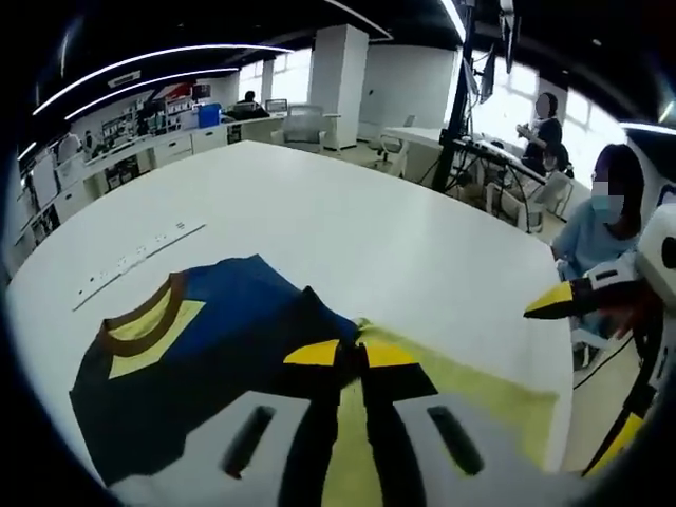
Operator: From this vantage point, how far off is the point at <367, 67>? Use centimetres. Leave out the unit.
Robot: 383.4
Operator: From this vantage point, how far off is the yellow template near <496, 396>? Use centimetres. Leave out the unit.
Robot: 13.4
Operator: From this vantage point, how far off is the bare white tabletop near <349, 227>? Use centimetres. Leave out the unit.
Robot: 33.4
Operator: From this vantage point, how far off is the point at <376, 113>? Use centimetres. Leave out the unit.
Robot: 433.1
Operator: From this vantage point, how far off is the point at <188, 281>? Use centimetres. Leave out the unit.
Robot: 20.6
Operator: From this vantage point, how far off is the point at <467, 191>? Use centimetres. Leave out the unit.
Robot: 152.9
